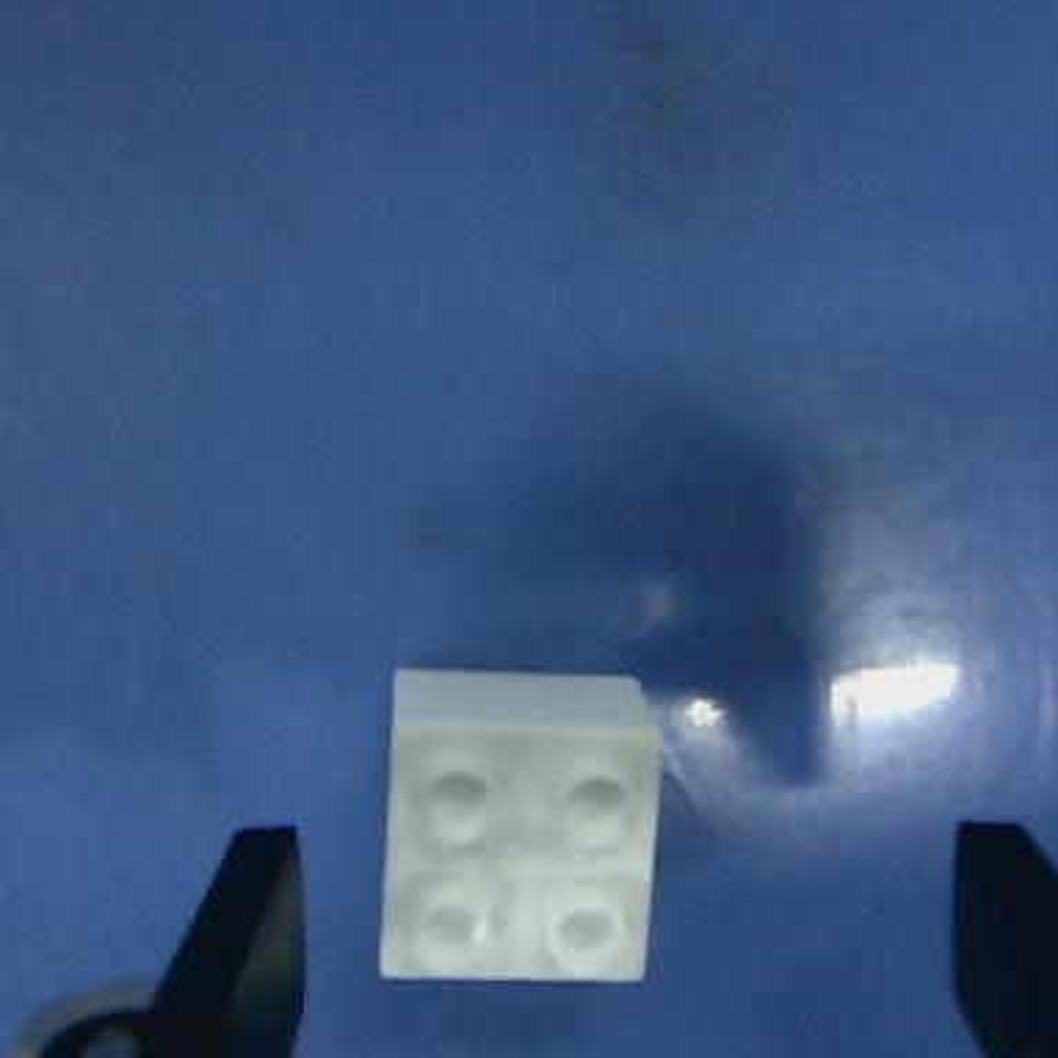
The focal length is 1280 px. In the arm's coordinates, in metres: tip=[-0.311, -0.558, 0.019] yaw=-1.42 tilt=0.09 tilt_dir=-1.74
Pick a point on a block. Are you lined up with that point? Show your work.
Block: pixel (520, 774)
Where the gripper would land: (635, 855)
Gap right in the image ≈ -0.014 m
Gap up in the image ≈ 0.012 m
Image right, in the arm's axes = (cos(yaw), sin(yaw)) = (cos(-1.42), sin(-1.42)) = (0.150, -0.989)
Image up, in the arm's axes = (-sin(yaw), cos(yaw)) = (0.989, 0.150)
Move = gap right × image right + gap up × image up = -0.014 × (0.150, -0.989) + 0.012 × (0.989, 0.150) = (0.010, 0.016) m
Goal = tip + move = (-0.311, -0.558) + (0.010, 0.016) = (-0.301, -0.542) m
Distance to move = √(0.010² + 0.016²) = 0.019 m
Lined up (within 0.02 m)? 0.019 < 0.02, so yes
